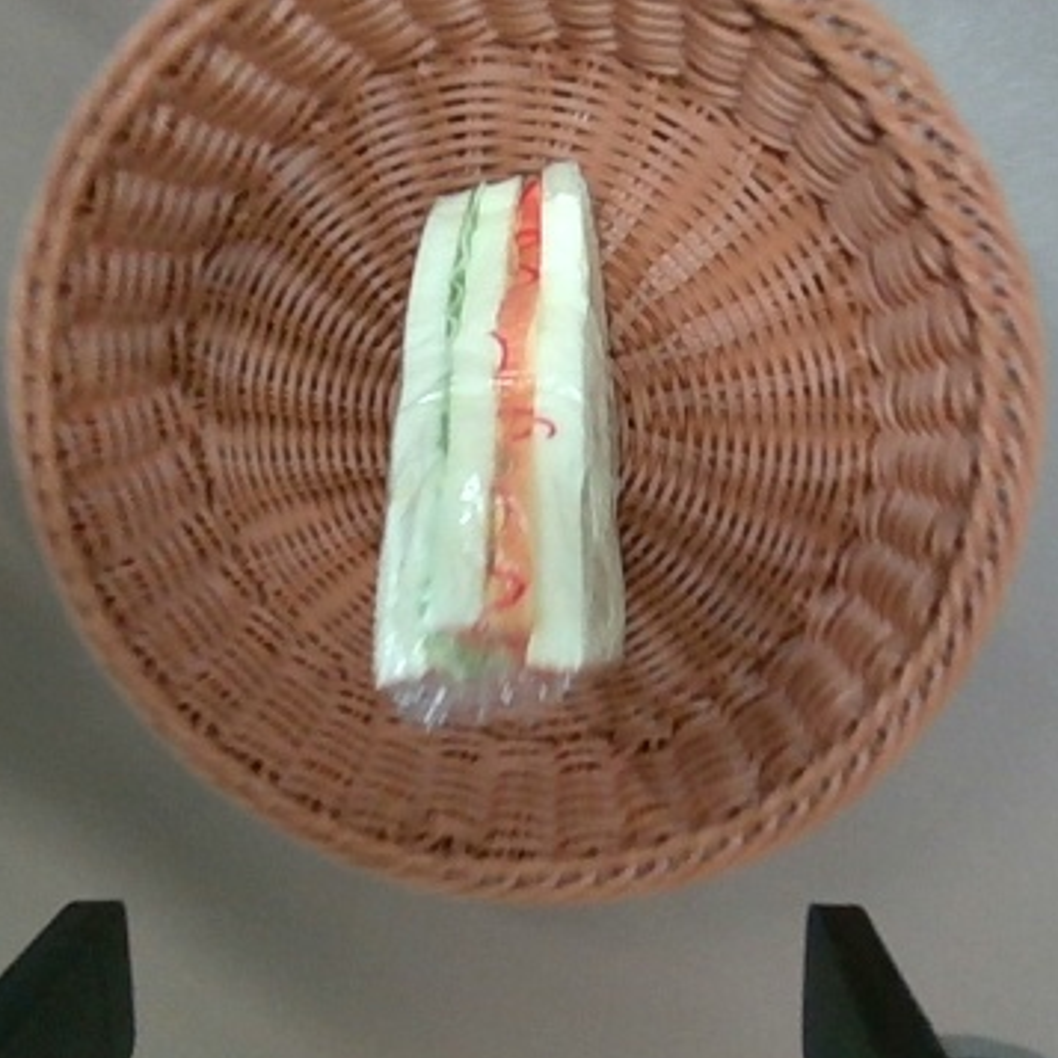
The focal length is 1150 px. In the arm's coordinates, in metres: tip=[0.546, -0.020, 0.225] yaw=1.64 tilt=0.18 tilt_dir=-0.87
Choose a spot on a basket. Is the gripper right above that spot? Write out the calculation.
Basket: at (822, 306)
Spot straight below the gripper: (573, 658)
Offset right in the picture ≈ 0.060 m
Offset up in the picture ≈ 0.072 m
Picture right, in the arm's axes = (cos(yaw), sin(yaw)) = (cos(1.64), sin(1.64)) = (-0.069, 0.998)
Picture up, in the arm's axes = (-sin(yaw), cos(yaw)) = (-0.998, -0.069)
Move = offset right × picture right + offset up × picture up = 0.060 × (-0.069, 0.998) + 0.072 × (-0.998, -0.069) = (-0.076, 0.055) m
Target = tip + move = (0.546, -0.020) + (-0.076, 0.055) = (0.470, 0.035) m
Distance to move = √((-0.076)² + 0.055²) = 0.094 m
Lined up (within 0.02 m)? 0.094 ≥ 0.02, so no
